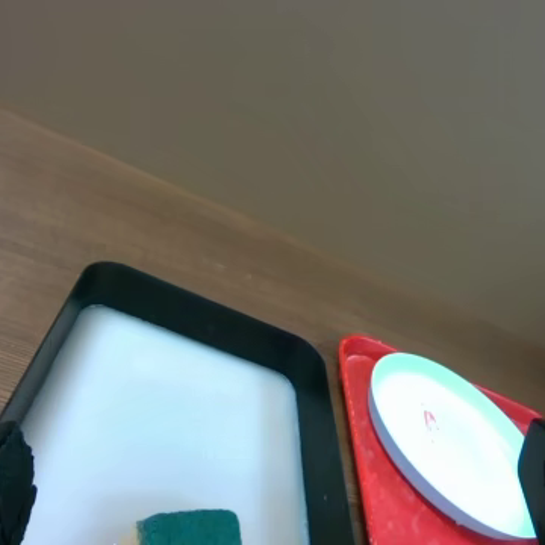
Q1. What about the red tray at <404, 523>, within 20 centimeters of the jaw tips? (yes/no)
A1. no

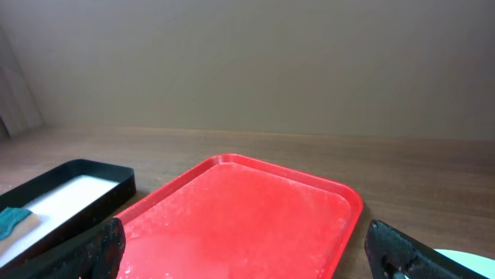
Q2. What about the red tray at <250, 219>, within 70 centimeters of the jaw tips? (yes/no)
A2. yes

